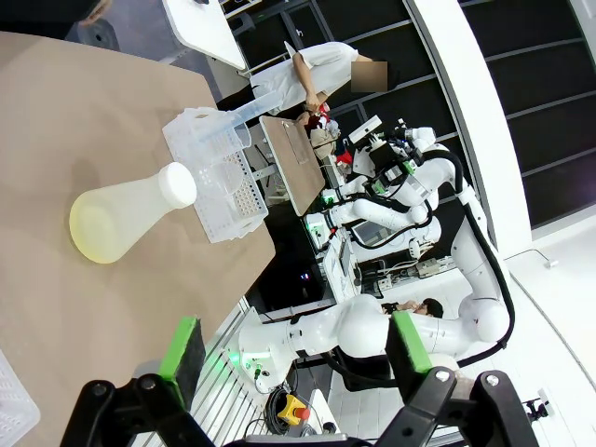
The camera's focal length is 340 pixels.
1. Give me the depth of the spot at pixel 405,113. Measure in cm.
Somewhere near 419.4 centimetres.
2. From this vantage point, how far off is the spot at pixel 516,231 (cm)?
Estimated at 394.6 centimetres.
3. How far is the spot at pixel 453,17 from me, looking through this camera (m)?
Approximately 3.393 metres.
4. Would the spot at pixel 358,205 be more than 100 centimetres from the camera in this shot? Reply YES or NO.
YES
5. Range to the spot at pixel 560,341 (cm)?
It's about 217.5 centimetres away.
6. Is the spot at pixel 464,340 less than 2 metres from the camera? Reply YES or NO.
YES
